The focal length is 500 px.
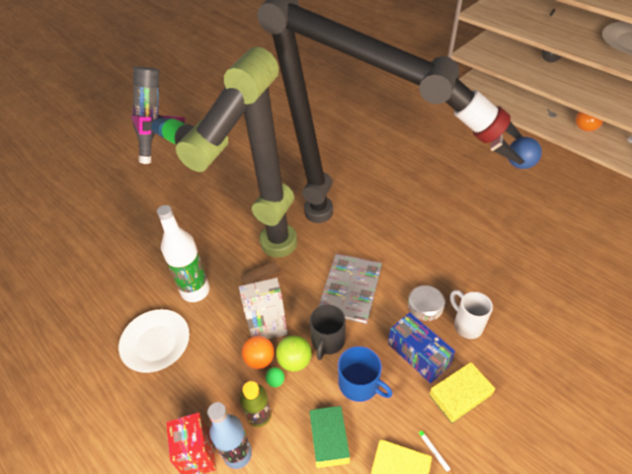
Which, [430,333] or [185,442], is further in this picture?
[430,333]

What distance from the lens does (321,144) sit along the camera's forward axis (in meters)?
1.652

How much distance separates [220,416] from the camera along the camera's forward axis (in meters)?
0.843

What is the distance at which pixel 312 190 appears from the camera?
1.337 meters

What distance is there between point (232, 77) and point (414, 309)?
666 mm

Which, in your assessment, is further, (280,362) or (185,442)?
(280,362)

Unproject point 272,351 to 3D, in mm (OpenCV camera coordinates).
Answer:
(-99, 257, 1123)

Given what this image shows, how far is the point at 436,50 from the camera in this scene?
1.998 metres

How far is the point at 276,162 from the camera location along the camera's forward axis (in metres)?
1.142

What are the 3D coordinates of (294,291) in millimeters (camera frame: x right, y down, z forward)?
(-54, 140, 1279)

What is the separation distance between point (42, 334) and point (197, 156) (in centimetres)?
62.9

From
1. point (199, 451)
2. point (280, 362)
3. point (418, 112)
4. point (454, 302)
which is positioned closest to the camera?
point (199, 451)

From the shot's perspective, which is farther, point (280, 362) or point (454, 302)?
point (454, 302)

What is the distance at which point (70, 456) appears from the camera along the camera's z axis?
1031 millimetres

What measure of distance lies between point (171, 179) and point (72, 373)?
664 millimetres

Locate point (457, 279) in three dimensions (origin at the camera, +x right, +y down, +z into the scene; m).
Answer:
(0.361, 0.110, 1.286)

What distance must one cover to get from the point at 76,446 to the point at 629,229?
146.7 centimetres

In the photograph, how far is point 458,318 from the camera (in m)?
1.160

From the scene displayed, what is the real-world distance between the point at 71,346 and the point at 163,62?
1.281m

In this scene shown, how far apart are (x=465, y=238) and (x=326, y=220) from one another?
385 mm

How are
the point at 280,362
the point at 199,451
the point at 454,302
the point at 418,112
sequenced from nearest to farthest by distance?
the point at 199,451
the point at 280,362
the point at 454,302
the point at 418,112

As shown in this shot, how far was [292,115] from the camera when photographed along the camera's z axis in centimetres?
118.7

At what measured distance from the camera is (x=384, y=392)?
1.074 meters
